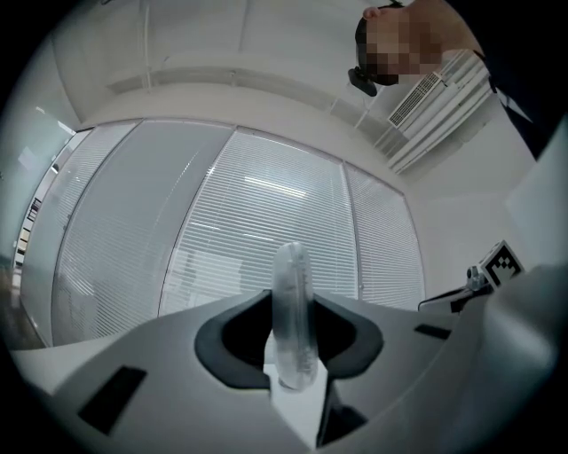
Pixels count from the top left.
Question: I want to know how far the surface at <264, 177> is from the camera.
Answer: approx. 813 millimetres

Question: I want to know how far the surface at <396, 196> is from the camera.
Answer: approx. 1264 millimetres

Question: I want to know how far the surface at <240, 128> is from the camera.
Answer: approx. 917 millimetres

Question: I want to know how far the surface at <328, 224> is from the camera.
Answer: approx. 840 millimetres

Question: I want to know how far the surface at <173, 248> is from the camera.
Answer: approx. 521 millimetres

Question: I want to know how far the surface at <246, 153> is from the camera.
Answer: approx. 840 millimetres

